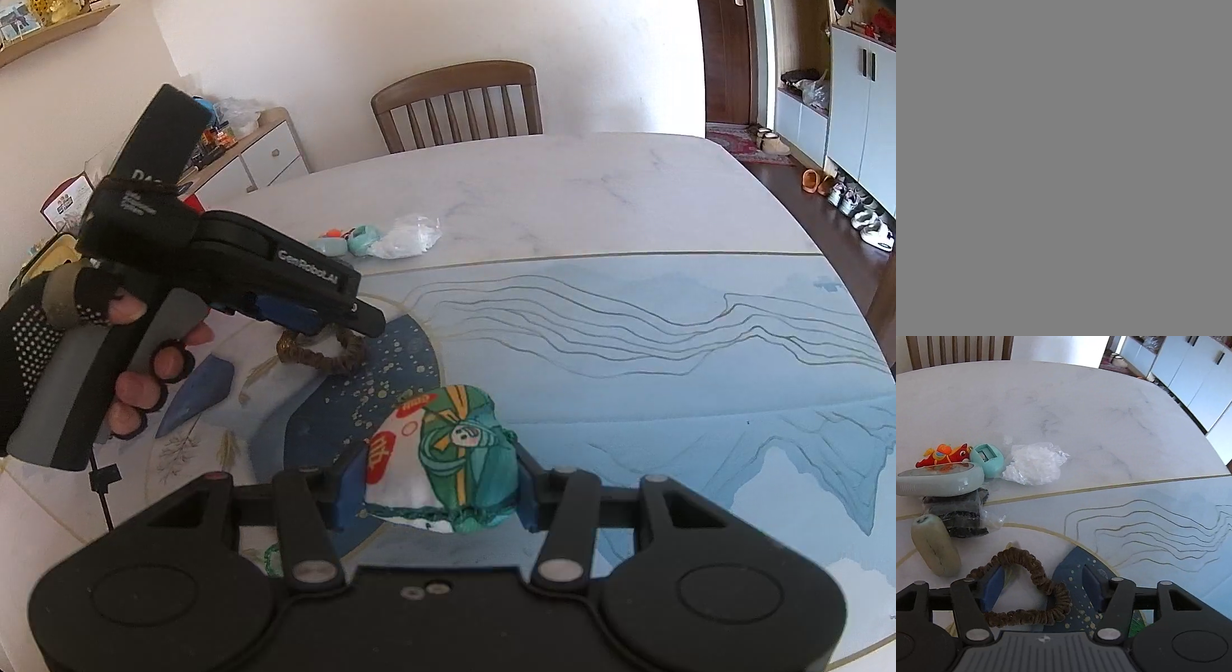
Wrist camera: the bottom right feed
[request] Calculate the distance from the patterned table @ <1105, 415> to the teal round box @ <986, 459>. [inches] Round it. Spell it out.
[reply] eight inches
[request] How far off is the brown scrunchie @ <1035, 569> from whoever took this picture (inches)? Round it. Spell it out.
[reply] six inches
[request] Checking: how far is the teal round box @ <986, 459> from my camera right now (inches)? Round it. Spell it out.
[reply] eight inches
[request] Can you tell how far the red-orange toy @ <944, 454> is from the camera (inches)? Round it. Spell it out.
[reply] eight inches
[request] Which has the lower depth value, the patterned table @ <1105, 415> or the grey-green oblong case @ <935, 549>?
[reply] the grey-green oblong case
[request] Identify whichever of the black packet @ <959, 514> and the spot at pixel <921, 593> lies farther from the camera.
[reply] the black packet @ <959, 514>
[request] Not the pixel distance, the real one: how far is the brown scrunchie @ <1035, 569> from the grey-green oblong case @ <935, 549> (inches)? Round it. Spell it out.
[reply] three inches
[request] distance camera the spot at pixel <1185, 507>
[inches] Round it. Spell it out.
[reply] ten inches
